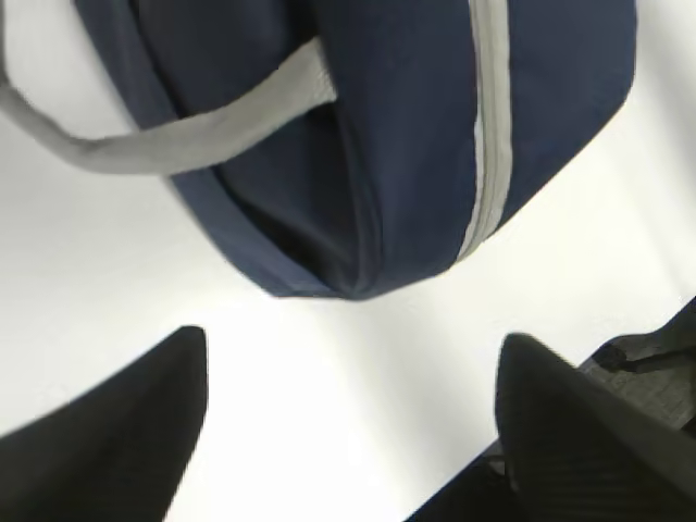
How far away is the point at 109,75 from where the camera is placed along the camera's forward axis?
0.30m

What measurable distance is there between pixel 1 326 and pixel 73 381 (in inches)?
1.81

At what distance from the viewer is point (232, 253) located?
30.6 cm

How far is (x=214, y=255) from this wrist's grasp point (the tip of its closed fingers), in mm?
218

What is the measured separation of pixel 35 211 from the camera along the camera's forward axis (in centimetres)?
29.0

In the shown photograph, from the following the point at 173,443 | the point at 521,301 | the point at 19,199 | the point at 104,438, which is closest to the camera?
the point at 104,438

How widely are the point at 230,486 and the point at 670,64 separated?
446 mm

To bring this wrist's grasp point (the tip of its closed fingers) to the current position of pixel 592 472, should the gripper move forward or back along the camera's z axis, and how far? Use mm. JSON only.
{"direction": "back", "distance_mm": 40}

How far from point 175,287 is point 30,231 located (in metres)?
0.08

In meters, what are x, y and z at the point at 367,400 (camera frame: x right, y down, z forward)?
(0.012, 0.102, 0.349)

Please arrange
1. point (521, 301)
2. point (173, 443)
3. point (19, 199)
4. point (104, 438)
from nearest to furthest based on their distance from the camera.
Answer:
point (104, 438)
point (173, 443)
point (19, 199)
point (521, 301)

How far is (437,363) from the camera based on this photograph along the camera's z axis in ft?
1.20

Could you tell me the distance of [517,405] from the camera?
0.11 meters

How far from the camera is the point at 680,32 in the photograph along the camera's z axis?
43.4cm

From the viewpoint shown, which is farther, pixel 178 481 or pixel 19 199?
pixel 19 199

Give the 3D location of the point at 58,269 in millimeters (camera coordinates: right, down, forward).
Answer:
(-157, 14, 293)

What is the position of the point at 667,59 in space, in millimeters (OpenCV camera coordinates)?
(252, -146, 427)

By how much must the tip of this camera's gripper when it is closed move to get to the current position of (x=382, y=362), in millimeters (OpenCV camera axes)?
(20, 47, 232)

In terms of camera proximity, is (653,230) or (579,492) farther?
(653,230)

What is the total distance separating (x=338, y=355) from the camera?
13.52 inches

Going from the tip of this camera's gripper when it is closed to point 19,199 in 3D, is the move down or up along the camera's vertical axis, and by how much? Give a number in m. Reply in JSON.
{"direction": "up", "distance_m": 0.055}

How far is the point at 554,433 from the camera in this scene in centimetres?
9.4

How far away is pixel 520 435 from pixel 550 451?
1.3cm

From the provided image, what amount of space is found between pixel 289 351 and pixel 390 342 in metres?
0.07

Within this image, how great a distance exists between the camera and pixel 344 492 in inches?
13.44

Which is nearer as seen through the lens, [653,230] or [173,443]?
[173,443]

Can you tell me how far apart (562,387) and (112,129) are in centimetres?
28.6
